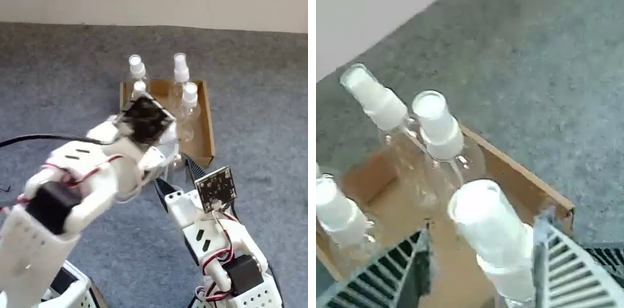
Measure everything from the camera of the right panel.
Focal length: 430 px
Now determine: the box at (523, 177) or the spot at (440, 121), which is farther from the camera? The box at (523, 177) is farther.
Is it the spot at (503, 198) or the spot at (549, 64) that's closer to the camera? The spot at (503, 198), I think.
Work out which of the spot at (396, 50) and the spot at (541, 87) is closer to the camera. Pretty sure it's the spot at (541, 87).
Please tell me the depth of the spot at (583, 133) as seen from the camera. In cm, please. 38.1 cm or so.
